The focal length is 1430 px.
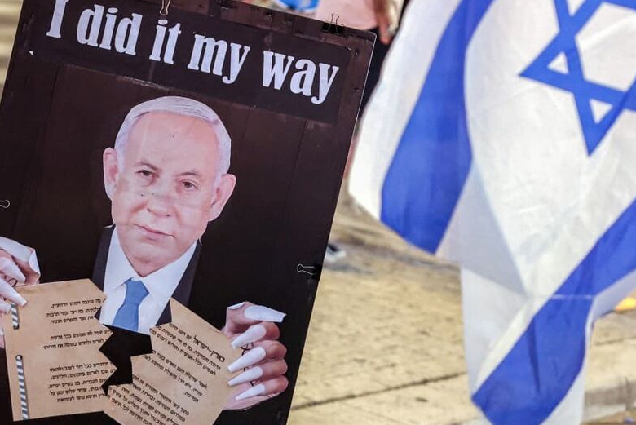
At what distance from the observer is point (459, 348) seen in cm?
663

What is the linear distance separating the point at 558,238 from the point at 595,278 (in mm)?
138

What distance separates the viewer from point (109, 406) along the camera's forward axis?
323 cm

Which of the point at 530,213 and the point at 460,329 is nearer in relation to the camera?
the point at 530,213

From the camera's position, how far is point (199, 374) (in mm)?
3227

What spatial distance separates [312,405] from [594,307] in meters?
2.23

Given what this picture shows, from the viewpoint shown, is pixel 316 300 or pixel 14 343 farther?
pixel 316 300

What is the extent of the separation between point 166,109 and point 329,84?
37cm

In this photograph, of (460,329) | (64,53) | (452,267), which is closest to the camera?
(64,53)

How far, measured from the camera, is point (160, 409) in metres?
3.24

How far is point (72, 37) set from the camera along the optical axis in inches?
124

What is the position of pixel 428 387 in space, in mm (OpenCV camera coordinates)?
(466, 736, 6026)

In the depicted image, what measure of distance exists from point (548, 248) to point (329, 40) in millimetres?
775

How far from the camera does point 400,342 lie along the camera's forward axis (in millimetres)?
6561

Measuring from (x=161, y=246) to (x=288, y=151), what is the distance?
14.0 inches

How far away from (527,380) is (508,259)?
300 millimetres

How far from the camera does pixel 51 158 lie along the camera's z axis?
3180mm

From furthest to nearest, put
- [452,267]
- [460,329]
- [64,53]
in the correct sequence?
[452,267] > [460,329] > [64,53]

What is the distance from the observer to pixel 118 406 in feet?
10.6

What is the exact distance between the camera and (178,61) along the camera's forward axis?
3164 mm

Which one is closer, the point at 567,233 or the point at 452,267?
the point at 567,233

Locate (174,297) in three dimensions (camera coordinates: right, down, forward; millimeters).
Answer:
(-325, 192, 3227)

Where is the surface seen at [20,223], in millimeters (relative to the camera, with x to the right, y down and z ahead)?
(-666, 26, 3194)
